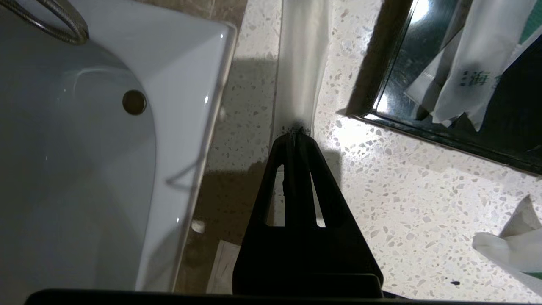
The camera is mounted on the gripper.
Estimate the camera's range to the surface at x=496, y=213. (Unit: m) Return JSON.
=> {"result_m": 0.200}
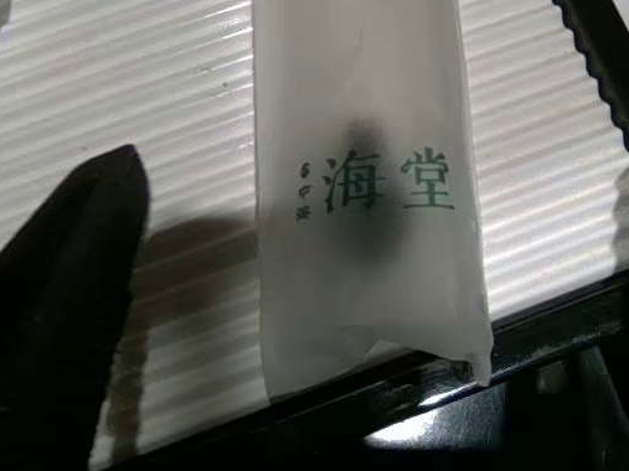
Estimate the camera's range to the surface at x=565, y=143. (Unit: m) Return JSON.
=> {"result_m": 0.140}
